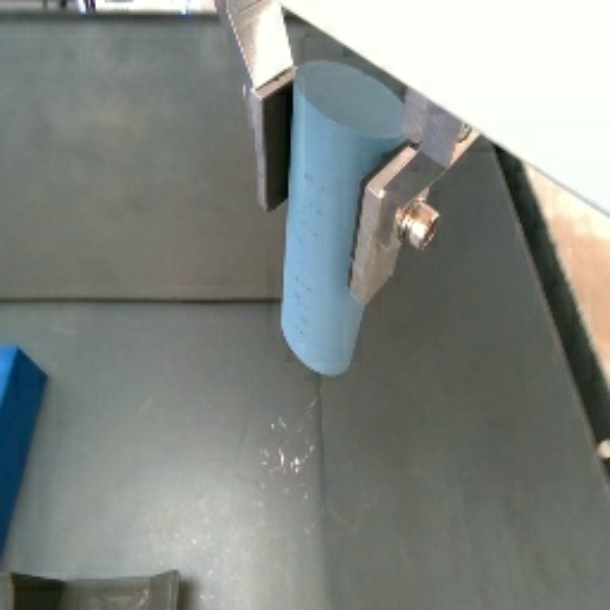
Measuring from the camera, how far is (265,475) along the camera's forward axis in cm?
34.5

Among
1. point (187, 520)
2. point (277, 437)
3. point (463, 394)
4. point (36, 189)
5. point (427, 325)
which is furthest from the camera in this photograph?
point (36, 189)

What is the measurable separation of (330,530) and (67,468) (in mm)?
245

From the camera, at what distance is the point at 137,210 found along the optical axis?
0.390 m

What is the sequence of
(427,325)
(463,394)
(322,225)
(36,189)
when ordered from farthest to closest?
(36,189) → (427,325) → (463,394) → (322,225)

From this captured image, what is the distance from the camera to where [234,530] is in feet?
1.068

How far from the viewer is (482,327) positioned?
0.896 feet

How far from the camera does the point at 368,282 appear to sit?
136mm

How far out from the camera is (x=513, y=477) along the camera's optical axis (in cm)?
23.2

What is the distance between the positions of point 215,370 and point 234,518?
11.2cm

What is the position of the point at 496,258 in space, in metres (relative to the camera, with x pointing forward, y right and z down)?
(0.280, 0.150, -0.028)

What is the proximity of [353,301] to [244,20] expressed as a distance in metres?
0.091

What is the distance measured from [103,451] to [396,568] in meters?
0.271

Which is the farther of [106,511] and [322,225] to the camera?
[106,511]

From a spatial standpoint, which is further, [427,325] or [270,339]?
[270,339]

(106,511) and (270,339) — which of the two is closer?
(106,511)

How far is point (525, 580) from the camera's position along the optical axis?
0.701ft

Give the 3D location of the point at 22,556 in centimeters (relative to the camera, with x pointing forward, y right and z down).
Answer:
(31.5, -23.4, 15.9)

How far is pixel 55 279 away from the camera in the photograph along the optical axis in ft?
1.337

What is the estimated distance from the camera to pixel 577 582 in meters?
0.198

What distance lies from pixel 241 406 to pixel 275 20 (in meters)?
0.290

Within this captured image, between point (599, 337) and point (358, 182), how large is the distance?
206 millimetres

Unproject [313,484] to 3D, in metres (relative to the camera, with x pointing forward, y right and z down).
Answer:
(0.342, 0.014, 0.122)
